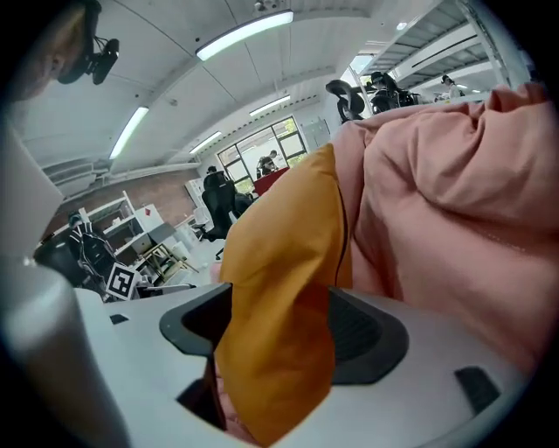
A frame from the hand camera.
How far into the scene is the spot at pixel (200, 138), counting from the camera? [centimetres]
335
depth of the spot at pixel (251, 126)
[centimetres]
456
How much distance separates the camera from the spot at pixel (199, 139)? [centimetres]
337
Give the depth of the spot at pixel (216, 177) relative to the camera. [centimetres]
137
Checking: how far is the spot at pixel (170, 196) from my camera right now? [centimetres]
363
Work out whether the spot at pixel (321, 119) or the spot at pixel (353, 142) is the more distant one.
spot at pixel (321, 119)
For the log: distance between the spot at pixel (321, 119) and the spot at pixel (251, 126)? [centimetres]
275
